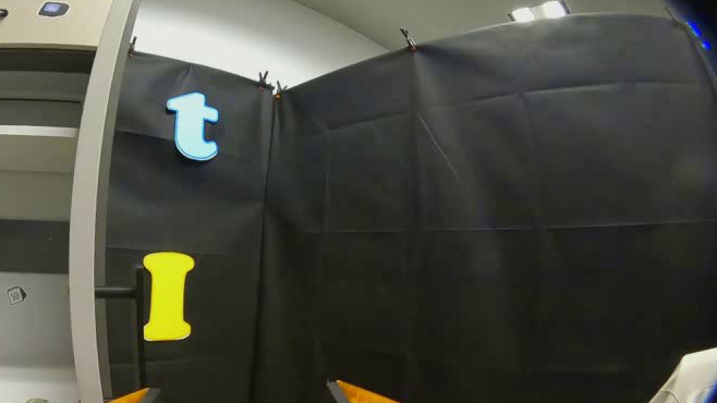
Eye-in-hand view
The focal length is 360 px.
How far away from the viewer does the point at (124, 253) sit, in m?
It's about 0.884 metres away.
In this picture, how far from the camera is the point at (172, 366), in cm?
I'd estimate 92.5 centimetres.
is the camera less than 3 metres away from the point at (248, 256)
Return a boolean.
True
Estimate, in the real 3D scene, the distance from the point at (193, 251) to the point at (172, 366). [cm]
I get 47.2 centimetres.
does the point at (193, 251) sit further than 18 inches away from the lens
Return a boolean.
True
